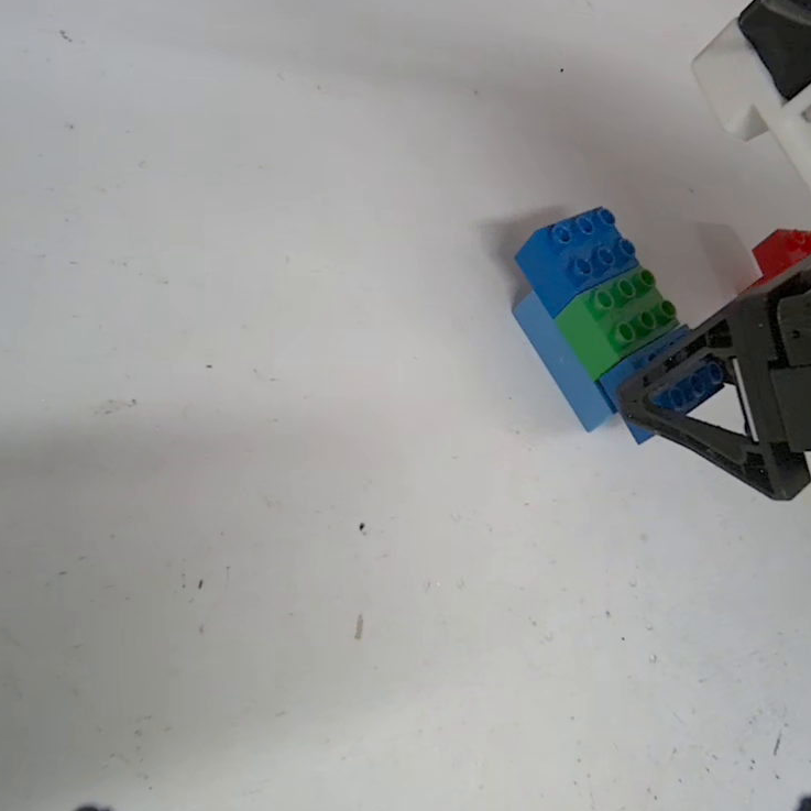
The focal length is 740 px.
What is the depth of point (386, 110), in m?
0.365
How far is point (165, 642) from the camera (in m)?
0.224
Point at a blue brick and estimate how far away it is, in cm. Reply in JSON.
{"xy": [572, 253], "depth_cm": 32.4}
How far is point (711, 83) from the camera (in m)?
0.238
